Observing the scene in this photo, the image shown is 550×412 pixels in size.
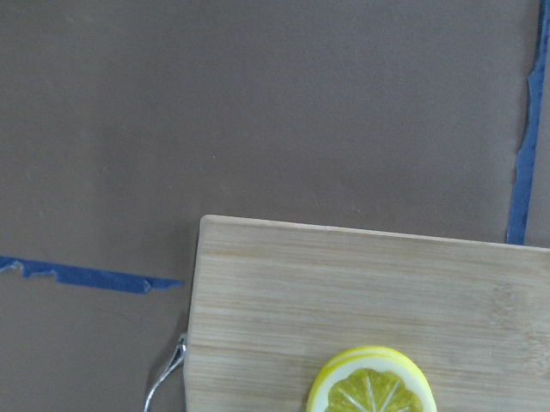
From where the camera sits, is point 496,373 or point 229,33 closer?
point 496,373

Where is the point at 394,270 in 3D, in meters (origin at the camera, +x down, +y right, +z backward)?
(0.034, 0.060, -0.201)

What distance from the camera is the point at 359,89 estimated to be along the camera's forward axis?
223 mm

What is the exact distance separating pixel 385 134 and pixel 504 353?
0.13 metres

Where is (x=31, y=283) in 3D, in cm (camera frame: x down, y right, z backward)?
(4.4, -13.5, -21.9)

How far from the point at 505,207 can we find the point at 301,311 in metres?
0.13

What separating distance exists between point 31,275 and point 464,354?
9.21 inches

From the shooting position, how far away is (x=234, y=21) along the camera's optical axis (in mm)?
225

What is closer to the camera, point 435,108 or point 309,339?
point 309,339

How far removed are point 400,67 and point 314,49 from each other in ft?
0.16

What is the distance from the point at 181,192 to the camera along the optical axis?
22.1 cm

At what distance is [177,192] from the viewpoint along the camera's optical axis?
8.69 inches

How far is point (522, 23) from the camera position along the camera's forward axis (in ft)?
0.73

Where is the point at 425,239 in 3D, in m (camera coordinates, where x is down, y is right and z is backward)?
(0.018, 0.076, -0.203)

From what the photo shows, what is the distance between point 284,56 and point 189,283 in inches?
5.42

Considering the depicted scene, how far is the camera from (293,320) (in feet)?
0.66

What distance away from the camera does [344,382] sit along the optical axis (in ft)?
0.60

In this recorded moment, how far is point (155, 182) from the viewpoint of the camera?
0.726 ft

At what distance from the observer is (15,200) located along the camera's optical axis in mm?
221

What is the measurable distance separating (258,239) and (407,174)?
0.298 feet
